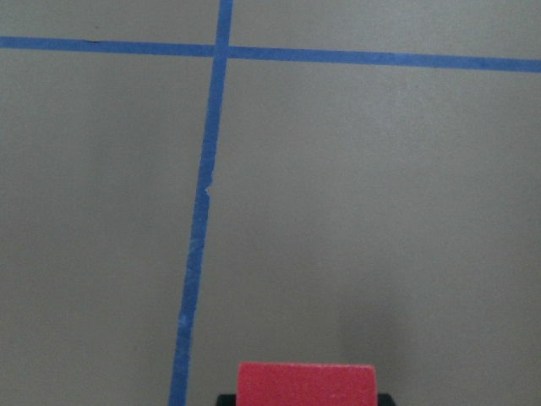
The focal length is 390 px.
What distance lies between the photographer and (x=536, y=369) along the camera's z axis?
222mm

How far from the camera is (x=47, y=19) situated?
0.294 meters

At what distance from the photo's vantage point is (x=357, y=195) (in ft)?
0.822

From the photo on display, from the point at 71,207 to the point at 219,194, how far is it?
98 millimetres

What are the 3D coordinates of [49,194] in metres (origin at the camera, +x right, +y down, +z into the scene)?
(-0.148, -0.005, 0.260)

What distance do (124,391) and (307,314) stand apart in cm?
11.6

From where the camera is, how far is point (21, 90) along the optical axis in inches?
11.01

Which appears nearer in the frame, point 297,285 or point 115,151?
point 297,285

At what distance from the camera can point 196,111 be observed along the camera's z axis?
27.0 centimetres

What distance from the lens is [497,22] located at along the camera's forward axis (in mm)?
277

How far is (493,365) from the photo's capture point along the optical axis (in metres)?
0.224

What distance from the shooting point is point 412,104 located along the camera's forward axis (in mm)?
264

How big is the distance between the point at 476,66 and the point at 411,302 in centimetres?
16.8

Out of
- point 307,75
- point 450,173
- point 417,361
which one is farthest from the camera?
point 307,75

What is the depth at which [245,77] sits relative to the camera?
0.274 m

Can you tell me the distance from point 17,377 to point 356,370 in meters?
0.210

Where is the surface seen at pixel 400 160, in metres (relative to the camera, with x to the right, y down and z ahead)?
(0.085, -0.027, 0.255)

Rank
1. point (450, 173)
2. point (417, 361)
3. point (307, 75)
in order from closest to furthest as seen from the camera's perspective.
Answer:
point (417, 361)
point (450, 173)
point (307, 75)

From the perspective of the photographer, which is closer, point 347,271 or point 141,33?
point 347,271

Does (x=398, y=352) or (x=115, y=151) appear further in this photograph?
(x=115, y=151)

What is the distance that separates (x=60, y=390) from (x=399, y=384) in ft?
0.649

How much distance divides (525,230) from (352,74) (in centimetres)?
15.0

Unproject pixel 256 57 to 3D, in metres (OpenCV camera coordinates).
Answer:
(-0.010, -0.102, 0.278)
